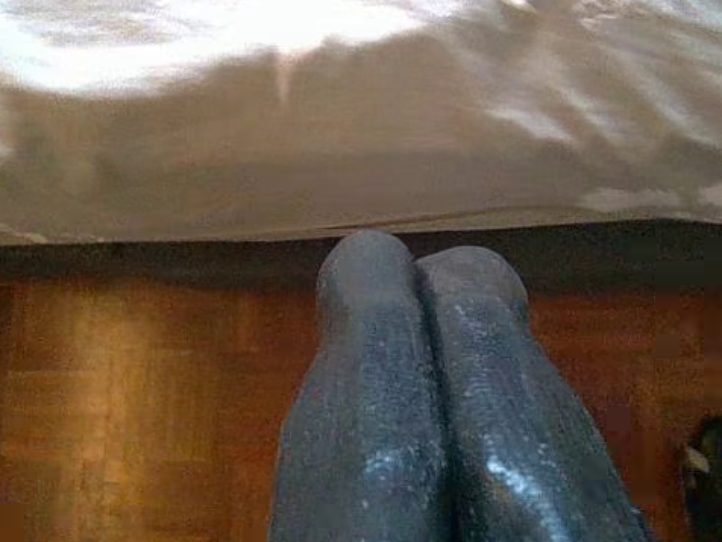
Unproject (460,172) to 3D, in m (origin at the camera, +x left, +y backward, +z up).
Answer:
(-0.057, -0.351, 0.057)

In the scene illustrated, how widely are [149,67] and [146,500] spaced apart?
1.943 ft

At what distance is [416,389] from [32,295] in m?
0.82

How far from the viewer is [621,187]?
35.8cm

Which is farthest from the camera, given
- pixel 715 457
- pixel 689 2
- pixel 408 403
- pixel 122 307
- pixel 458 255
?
pixel 122 307

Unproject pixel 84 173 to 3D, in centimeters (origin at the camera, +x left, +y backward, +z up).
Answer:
(15.9, -34.9, 5.6)

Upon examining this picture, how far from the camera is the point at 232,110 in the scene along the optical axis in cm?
31.8

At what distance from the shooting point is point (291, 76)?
305 mm

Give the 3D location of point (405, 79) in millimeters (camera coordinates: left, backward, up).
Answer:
(-22, -306, 97)

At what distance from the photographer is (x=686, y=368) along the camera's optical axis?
0.70 metres

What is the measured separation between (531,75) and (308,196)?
0.490ft

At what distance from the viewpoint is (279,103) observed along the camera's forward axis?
12.40 inches

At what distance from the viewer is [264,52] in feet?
0.98

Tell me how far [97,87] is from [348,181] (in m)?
0.14

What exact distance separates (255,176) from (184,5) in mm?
99

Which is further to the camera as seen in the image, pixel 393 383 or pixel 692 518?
pixel 692 518

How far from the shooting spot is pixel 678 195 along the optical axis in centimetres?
36.4

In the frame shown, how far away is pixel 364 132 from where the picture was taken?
1.076 ft

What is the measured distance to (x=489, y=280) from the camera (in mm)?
84

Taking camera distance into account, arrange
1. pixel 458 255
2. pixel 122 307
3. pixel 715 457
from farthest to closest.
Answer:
pixel 122 307 → pixel 715 457 → pixel 458 255

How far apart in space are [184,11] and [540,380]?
299 mm

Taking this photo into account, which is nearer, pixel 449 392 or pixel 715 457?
pixel 449 392
